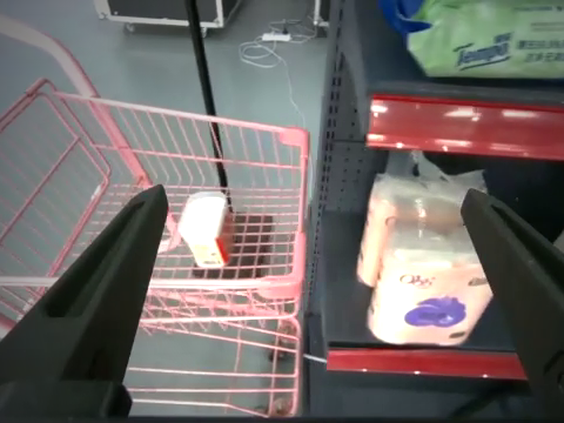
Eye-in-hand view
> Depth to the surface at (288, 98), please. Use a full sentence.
Seen from the camera, the surface at (288, 98) lies at a depth of 193.9 centimeters.
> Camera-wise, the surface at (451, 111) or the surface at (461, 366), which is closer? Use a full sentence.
Measured from the camera, the closer of the surface at (451, 111) and the surface at (461, 366) is the surface at (451, 111).
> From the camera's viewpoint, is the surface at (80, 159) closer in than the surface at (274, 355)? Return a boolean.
false
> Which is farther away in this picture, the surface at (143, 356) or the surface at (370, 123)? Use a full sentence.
Of the surface at (143, 356) and the surface at (370, 123), the one with the larger depth is the surface at (143, 356).
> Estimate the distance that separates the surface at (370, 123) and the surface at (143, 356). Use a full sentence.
As the crow flies, the surface at (370, 123) to the surface at (143, 356) is 92.7 centimeters.
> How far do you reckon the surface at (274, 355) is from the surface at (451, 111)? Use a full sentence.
The distance of the surface at (274, 355) from the surface at (451, 111) is about 79.6 centimeters.
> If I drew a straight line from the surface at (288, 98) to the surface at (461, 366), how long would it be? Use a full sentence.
In the real scene, the surface at (288, 98) and the surface at (461, 366) are separated by 158.8 centimeters, point to point.
